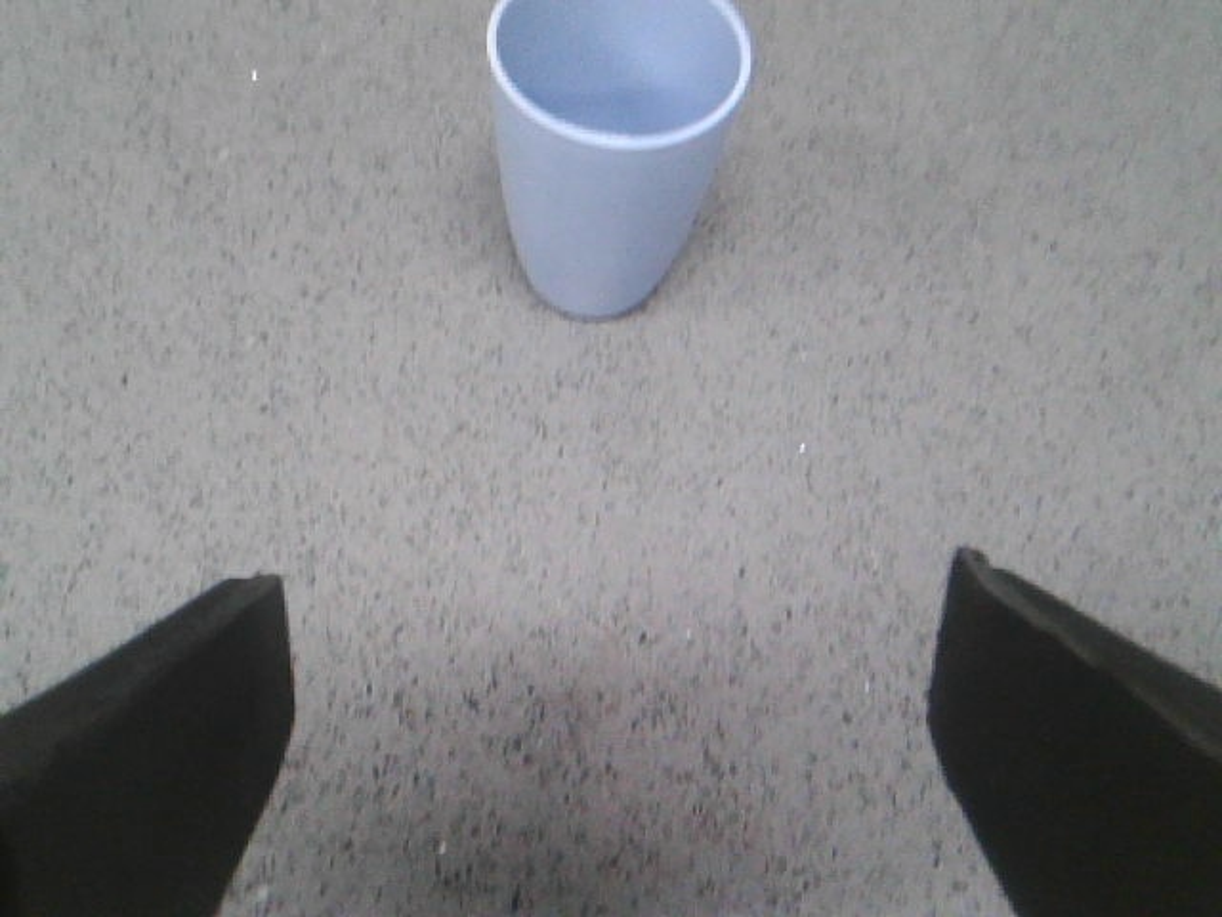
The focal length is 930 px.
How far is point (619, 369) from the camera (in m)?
0.347
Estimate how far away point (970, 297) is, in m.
0.380
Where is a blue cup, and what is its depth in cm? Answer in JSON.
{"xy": [617, 94], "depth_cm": 33.1}
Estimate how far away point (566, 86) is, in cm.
32.0
